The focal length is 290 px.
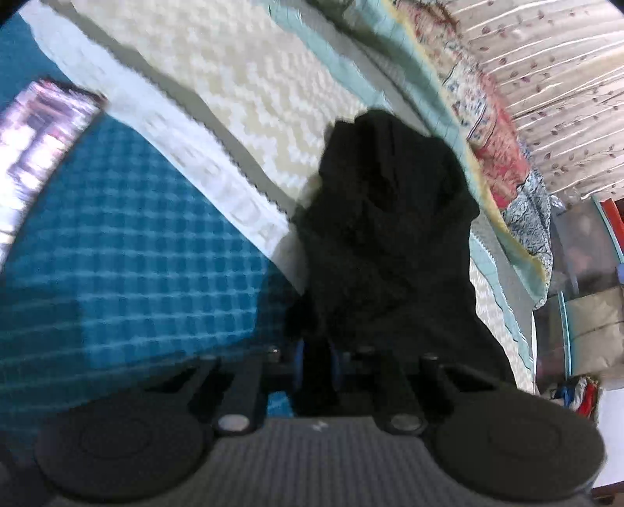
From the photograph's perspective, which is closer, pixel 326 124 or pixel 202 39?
pixel 202 39

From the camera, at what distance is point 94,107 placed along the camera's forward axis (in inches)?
4.68

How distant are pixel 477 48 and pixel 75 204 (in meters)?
1.41

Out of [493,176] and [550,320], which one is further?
[550,320]

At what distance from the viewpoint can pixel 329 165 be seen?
251mm

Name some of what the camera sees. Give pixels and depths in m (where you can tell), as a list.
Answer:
- patterned bedspread (156, 280): 0.133 m
- black pants (389, 242)

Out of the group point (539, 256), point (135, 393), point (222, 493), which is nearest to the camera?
point (222, 493)

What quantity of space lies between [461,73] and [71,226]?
763 mm

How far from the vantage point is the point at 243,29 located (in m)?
0.25

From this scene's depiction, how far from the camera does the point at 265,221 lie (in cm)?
19.4

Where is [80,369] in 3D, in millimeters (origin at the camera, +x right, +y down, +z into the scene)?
(-110, 46, 94)

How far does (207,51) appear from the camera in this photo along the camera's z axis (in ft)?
0.65

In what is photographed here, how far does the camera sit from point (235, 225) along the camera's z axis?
0.18m

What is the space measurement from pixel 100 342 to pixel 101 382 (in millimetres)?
19

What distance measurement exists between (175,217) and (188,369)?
0.10 metres

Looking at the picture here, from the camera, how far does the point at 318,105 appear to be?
0.956 feet

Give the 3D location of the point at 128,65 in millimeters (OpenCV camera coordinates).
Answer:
(-145, -154, 143)

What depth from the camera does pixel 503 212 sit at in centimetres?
71.2
